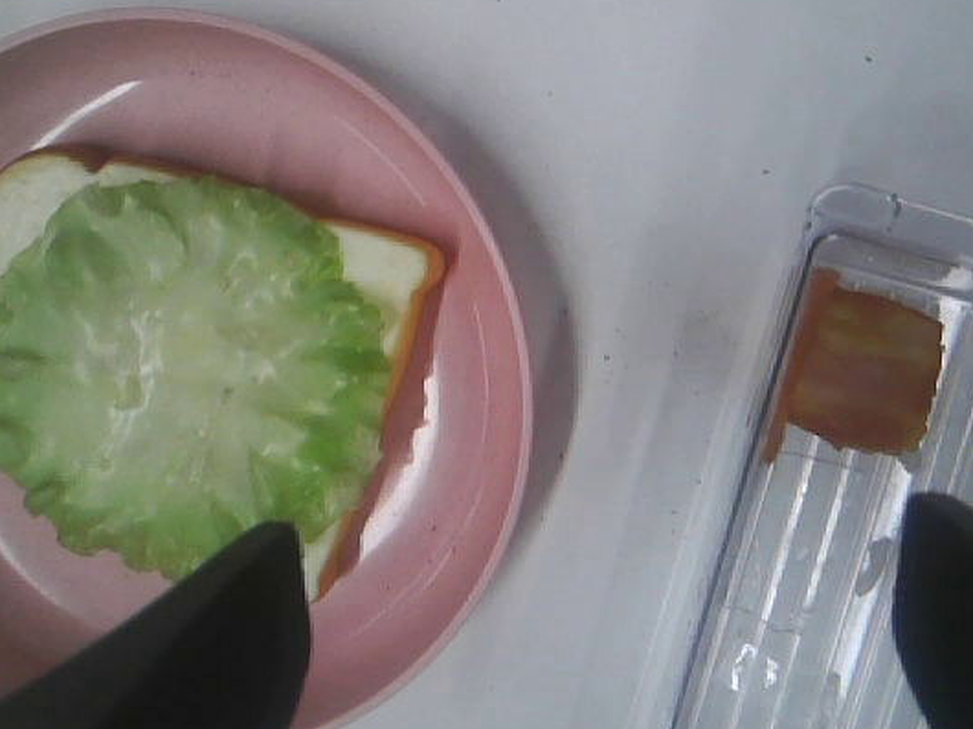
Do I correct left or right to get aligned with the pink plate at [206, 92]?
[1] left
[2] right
[1]

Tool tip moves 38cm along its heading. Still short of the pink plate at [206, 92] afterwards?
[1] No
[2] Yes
[1]

